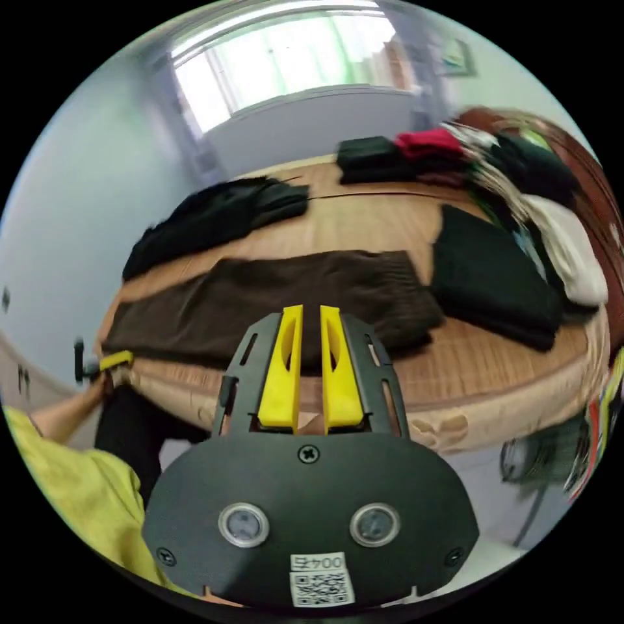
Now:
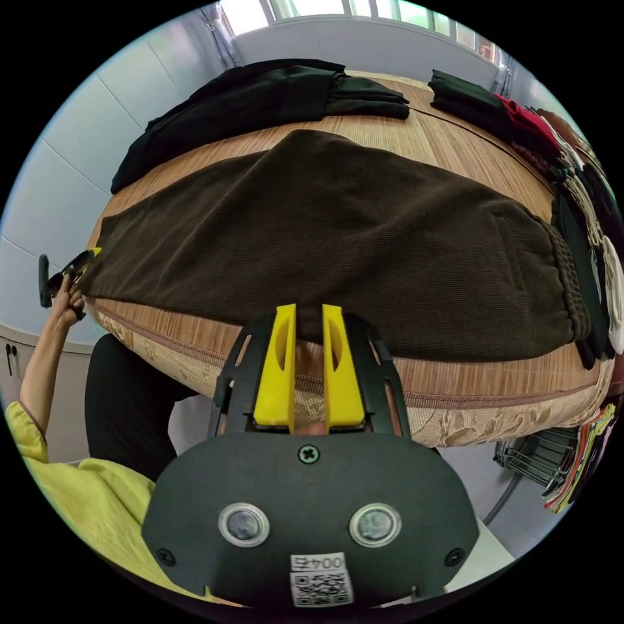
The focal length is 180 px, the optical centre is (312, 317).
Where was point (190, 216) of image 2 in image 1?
[171, 317]
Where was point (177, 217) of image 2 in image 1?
[164, 316]
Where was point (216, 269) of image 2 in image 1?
[179, 347]
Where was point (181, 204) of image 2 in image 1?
[166, 308]
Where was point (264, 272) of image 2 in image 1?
[197, 348]
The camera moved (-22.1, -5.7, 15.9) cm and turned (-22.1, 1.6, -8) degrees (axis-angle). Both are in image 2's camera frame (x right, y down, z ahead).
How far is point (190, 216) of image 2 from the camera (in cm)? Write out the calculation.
Match in image 1: (171, 317)
Lens distortion: too large to triangulate
Depth by eye ≈ 23.3 cm
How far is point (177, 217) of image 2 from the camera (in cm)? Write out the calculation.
Match in image 1: (164, 316)
Lens distortion: too large to triangulate
Depth by eye ≈ 24.1 cm
